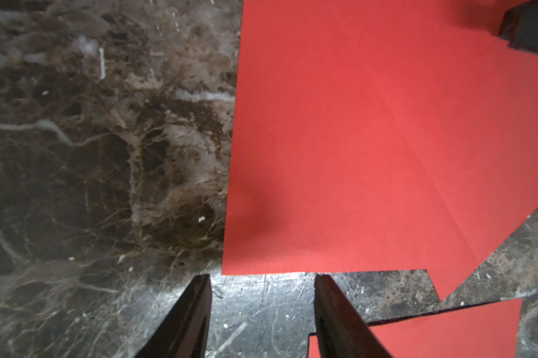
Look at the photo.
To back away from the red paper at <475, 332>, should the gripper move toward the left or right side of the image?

Left

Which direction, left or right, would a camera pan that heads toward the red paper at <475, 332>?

Right

